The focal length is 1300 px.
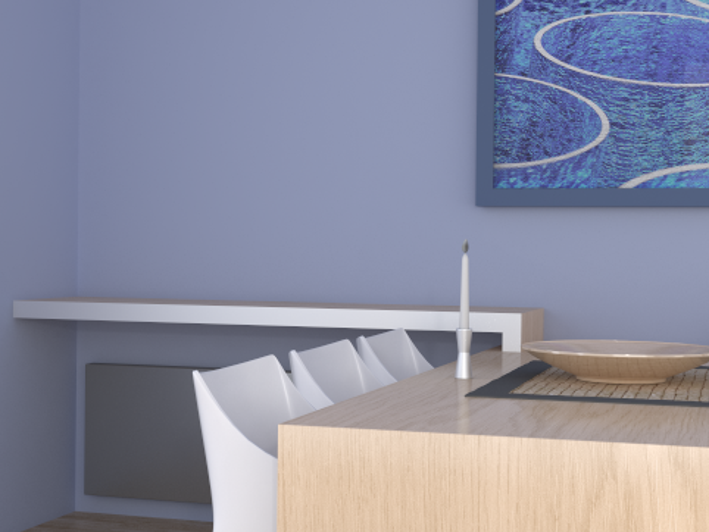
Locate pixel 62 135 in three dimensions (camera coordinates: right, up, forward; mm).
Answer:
(-1112, 496, 4966)

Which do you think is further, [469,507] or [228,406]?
[228,406]

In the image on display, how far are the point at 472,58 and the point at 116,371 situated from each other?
1776 millimetres

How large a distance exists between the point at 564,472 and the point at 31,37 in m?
3.19

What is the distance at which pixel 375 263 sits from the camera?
186 inches

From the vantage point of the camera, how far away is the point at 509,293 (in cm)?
459

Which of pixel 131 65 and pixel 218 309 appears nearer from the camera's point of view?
pixel 218 309

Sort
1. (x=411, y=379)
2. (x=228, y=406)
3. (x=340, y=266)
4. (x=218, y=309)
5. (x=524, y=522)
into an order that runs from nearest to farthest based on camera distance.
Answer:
(x=524, y=522) → (x=228, y=406) → (x=411, y=379) → (x=218, y=309) → (x=340, y=266)

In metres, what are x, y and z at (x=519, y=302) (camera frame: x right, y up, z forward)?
(0.58, -0.13, 4.58)

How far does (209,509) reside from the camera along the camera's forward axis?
4.94m

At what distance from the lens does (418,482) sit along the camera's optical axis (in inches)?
89.8

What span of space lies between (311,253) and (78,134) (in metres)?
1.06

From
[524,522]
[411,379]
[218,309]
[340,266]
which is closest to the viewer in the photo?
[524,522]

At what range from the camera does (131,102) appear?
5.02 meters

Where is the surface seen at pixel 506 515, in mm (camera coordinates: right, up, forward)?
(261, -427, 2236)

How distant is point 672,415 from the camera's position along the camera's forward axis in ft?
8.39

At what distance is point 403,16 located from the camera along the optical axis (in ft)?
15.4

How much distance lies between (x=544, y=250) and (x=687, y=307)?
0.52m

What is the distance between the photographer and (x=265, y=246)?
191 inches

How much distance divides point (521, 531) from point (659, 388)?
3.04 ft

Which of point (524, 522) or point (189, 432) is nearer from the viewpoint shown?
point (524, 522)

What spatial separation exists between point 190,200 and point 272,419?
212 cm

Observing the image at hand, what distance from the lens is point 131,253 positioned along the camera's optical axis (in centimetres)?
502
